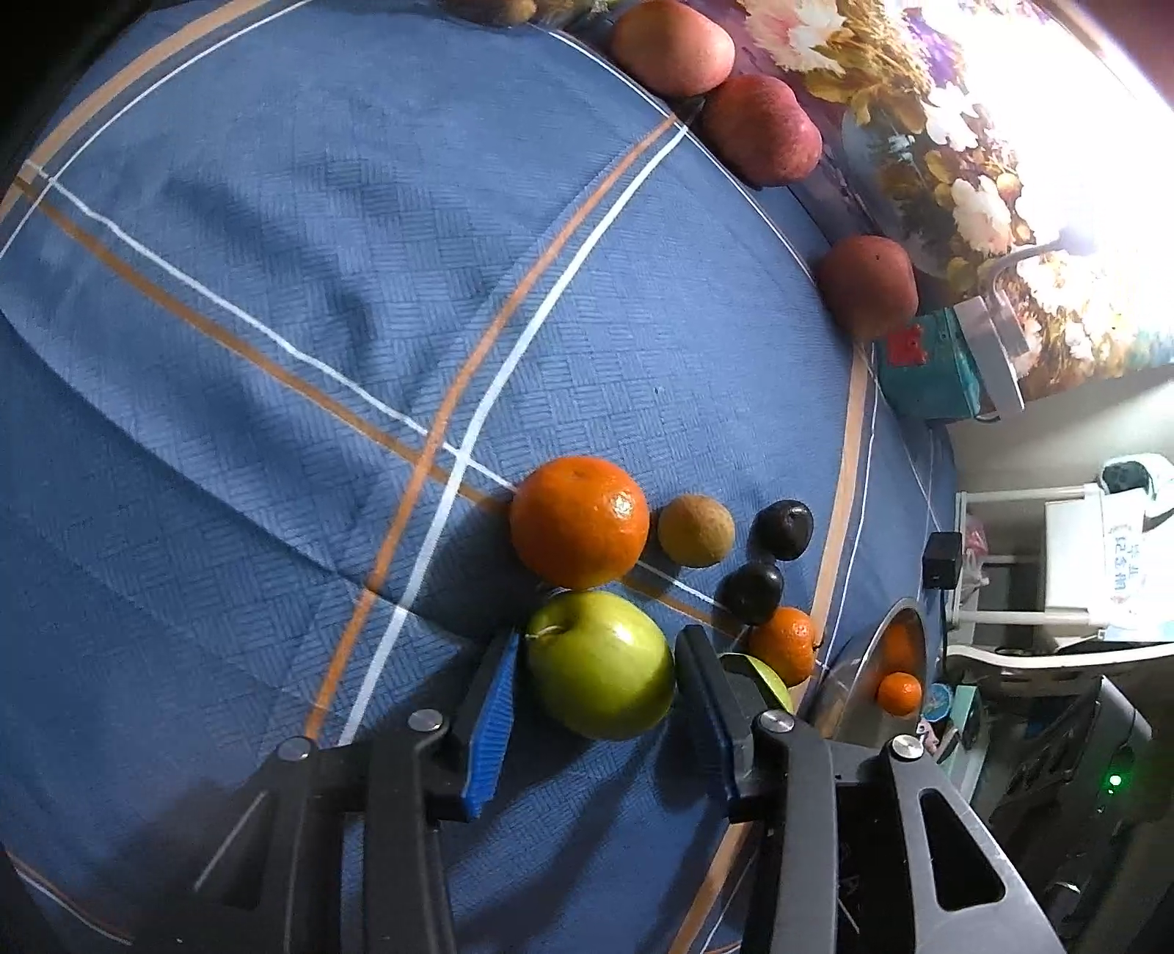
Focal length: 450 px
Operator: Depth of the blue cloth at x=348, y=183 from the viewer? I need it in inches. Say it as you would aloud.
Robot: four inches
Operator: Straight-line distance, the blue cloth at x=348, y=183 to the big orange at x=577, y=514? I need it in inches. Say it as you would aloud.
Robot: five inches
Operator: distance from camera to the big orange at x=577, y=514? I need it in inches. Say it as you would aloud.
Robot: four inches
